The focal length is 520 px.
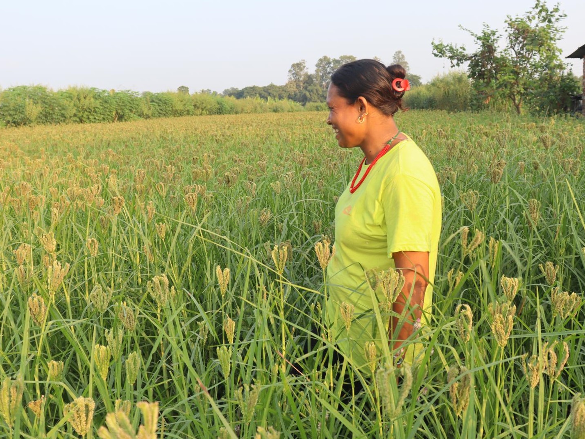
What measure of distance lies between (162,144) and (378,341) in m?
7.92

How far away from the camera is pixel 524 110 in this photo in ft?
68.7

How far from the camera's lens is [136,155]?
282 inches

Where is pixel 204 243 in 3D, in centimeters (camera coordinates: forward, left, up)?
(253, 42, -11)

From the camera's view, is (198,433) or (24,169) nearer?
(198,433)

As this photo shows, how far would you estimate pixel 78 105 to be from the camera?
94.1ft

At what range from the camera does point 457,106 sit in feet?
88.4

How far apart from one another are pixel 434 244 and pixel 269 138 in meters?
6.84

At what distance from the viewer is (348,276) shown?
6.54 feet

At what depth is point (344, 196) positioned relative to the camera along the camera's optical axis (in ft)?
7.29

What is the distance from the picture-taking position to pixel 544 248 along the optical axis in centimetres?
233

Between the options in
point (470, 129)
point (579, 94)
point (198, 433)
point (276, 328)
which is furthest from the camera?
point (579, 94)

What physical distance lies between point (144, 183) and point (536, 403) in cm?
322

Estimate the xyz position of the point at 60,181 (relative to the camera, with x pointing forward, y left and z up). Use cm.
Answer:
(481, 210, 34)

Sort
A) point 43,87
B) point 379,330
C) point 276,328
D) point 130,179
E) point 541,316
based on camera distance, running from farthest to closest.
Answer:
point 43,87
point 130,179
point 276,328
point 541,316
point 379,330

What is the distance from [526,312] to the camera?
1.98 metres

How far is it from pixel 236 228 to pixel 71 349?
1264 mm

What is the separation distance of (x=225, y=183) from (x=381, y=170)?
1648mm

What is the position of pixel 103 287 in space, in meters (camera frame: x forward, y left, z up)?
(2.19, 0.78, -0.28)

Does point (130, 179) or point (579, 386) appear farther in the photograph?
point (130, 179)

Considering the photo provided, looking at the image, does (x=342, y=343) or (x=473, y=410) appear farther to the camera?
(x=342, y=343)

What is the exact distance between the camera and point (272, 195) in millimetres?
3521

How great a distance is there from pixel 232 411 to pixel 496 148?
3.47 m
